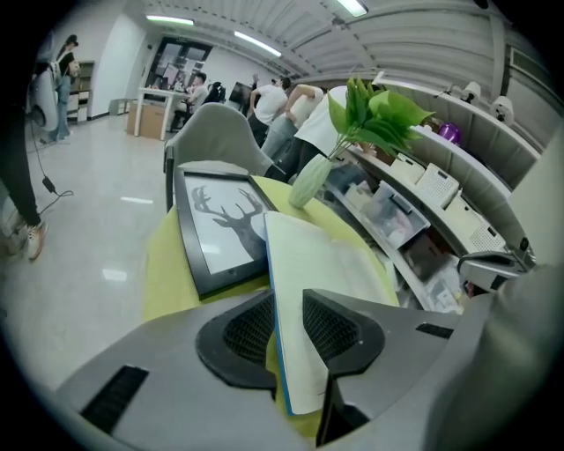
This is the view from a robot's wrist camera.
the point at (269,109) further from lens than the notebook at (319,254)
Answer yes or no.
Yes.

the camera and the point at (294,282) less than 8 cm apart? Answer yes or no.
No.

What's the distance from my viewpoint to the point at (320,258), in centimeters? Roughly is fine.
15 cm, roughly.

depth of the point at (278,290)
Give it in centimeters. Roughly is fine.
Roughly 11 cm.

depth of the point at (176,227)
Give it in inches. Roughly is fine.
Looks like 5 in.

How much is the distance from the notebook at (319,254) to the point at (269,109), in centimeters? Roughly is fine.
211 cm

